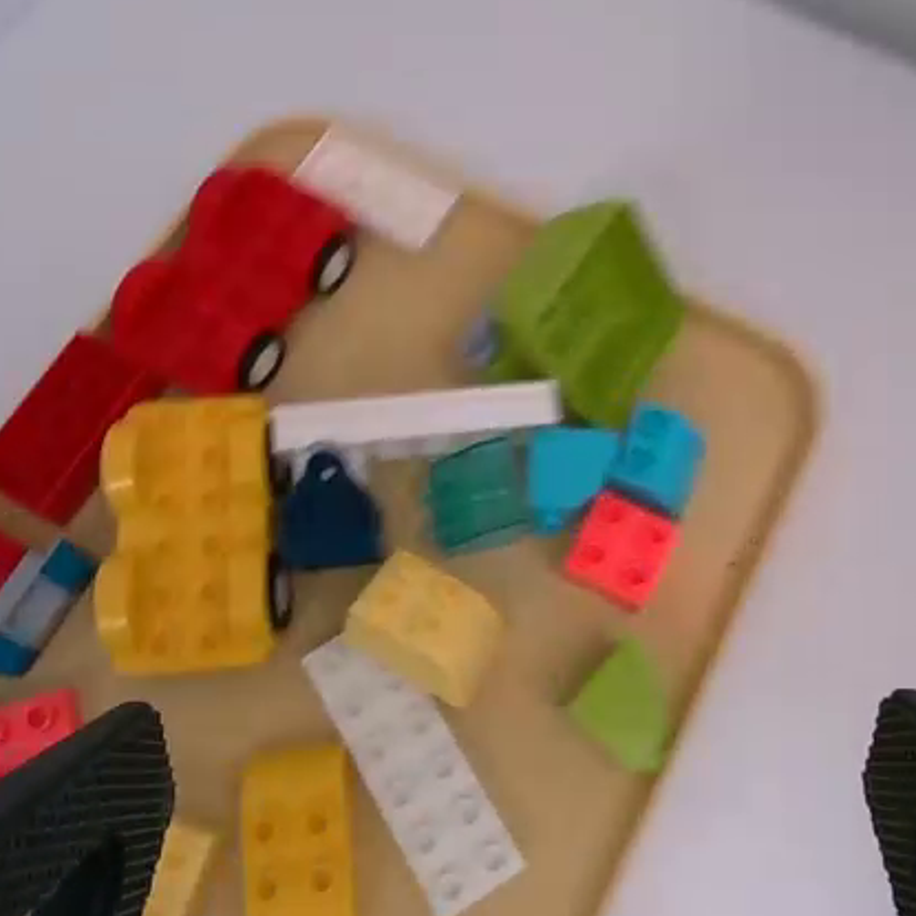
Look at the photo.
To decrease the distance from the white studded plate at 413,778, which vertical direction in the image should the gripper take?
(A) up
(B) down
(B) down
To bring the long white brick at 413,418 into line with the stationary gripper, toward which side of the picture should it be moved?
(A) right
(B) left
(A) right
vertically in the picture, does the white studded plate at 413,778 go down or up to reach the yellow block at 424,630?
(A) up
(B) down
(A) up
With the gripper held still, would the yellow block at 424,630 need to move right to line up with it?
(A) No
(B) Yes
(B) Yes
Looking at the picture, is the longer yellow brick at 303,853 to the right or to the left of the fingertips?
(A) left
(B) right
(A) left
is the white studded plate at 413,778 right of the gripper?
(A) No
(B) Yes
(A) No
